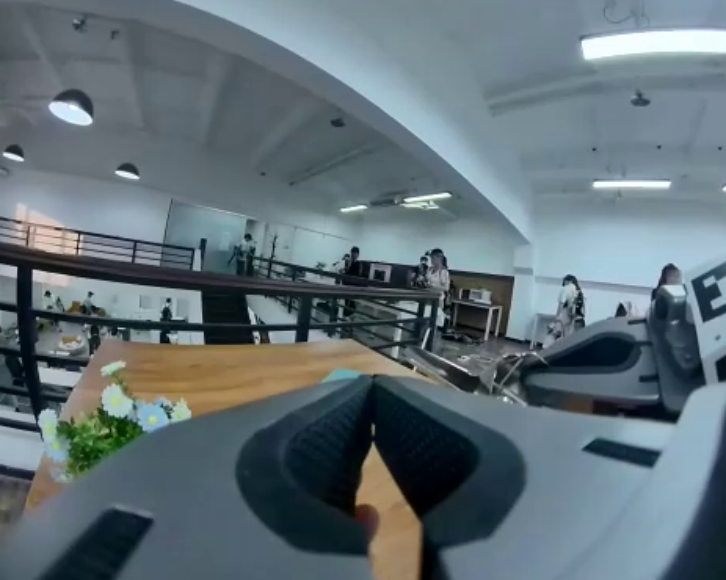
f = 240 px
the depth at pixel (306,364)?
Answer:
2.6 feet
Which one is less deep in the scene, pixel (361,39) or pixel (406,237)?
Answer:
Pixel (361,39)
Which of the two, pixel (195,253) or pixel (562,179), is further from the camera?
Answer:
Pixel (195,253)
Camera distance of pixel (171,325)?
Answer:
2.7 feet
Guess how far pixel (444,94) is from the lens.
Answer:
5.5 feet
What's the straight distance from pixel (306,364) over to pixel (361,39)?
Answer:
6.1 feet
